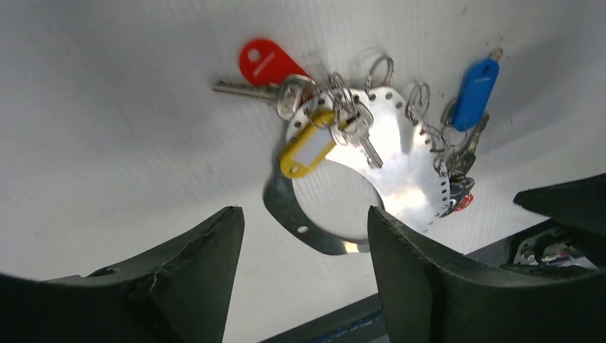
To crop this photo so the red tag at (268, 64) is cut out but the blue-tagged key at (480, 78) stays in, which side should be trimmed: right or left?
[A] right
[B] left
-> B
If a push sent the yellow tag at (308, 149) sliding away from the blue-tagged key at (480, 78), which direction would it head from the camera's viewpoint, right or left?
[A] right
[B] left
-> B
